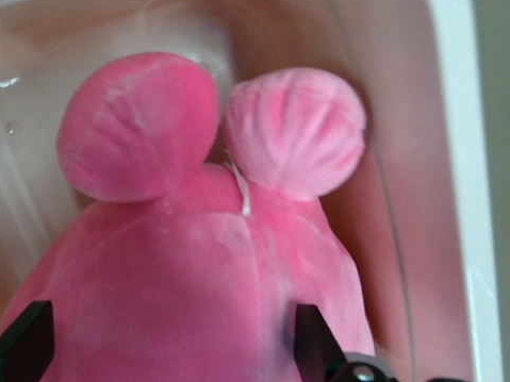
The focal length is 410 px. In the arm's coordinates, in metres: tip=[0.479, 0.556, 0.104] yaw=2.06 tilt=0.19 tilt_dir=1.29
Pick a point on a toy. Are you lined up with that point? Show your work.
Toy: pixel (194, 270)
Going straight down, the gripper lands at: (178, 314)
Offset right in the picture ≈ 0.006 m
Offset up in the picture ≈ 0.024 m
Picture right, in the arm's axes = (cos(yaw), sin(yaw)) = (cos(2.06), sin(2.06)) = (-0.470, 0.883)
Picture up, in the arm's axes = (-sin(yaw), cos(yaw)) = (-0.883, -0.470)
Move = offset right × picture right + offset up × picture up = 0.006 × (-0.470, 0.883) + 0.024 × (-0.883, -0.470) = (-0.024, -0.006) m
New position = tip + move = (0.479, 0.556) + (-0.024, -0.006) = (0.455, 0.550) m
Distance to move = √((-0.024)² + (-0.006)²) = 0.025 m
Lined up (within 0.02 m)? 0.025 ≥ 0.02, so no
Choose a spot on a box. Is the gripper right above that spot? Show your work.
Box: pixel (459, 120)
Going straight down, the gripper lands at: (178, 314)
Offset right in the picture ≈ 0.081 m
Offset up in the picture ≈ 0.080 m
Picture right, in the arm's axes = (cos(yaw), sin(yaw)) = (cos(2.06), sin(2.06)) = (-0.470, 0.883)
Picture up, in the arm's axes = (-sin(yaw), cos(yaw)) = (-0.883, -0.470)
Move = offset right × picture right + offset up × picture up = 0.081 × (-0.470, 0.883) + 0.080 × (-0.883, -0.470) = (-0.109, 0.034) m
New position = tip + move = (0.479, 0.556) + (-0.109, 0.034) = (0.370, 0.590) m
Distance to move = √((-0.109)² + 0.034²) = 0.114 m
Lined up (within 0.02 m)? 0.114 ≥ 0.02, so no
